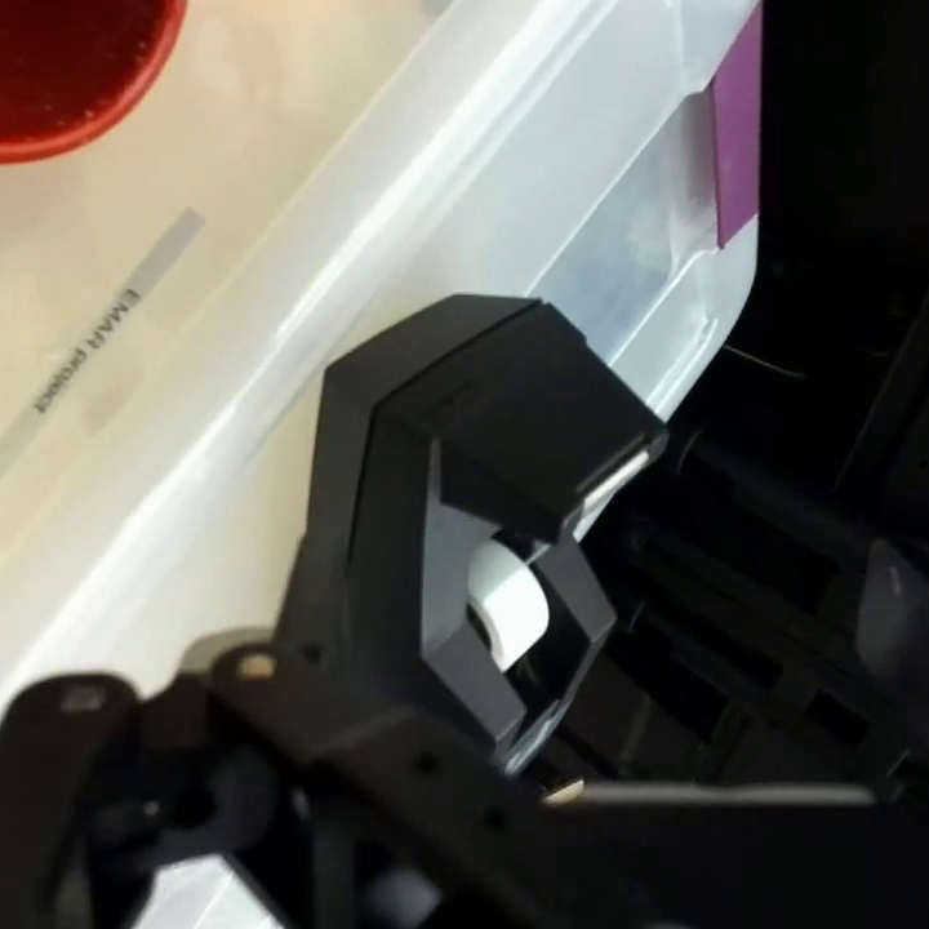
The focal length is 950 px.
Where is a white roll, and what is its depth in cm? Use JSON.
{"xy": [503, 589], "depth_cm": 24.4}
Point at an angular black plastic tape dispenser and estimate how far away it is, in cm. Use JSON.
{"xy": [487, 434], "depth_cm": 19.7}
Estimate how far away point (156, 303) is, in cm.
22.2
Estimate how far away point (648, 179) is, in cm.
30.3
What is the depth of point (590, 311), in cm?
33.0
